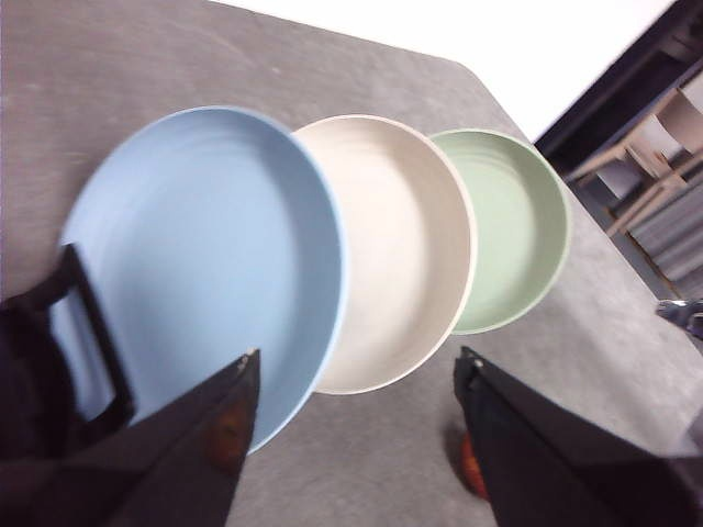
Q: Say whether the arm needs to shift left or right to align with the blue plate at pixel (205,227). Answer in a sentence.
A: The lateral correction needed for the blue plate at pixel (205,227) is to the left.
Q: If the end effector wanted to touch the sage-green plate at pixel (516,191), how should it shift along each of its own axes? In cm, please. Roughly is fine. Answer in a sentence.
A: In the end effector's own frame, reaching the sage-green plate at pixel (516,191) takes a move of 15 cm to the right, 3 cm down and 37 cm forward.
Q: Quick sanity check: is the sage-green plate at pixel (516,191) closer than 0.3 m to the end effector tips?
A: no
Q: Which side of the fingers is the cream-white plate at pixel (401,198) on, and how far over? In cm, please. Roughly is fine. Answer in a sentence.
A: The side-to-side move that centers the gripper on the cream-white plate at pixel (401,198) is 3 cm to the right.
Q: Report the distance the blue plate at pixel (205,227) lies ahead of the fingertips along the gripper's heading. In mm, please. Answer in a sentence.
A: The forward offset of the blue plate at pixel (205,227) from the gripper's fingertips along the tool axis is 185 mm.
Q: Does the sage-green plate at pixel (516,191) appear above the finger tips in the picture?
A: Yes.
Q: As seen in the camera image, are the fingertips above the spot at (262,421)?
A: Yes.
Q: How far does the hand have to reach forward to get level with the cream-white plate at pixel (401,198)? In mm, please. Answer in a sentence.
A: Moving straight along its axis, the tool tip reaches the level of the cream-white plate at pixel (401,198) after 250 mm.
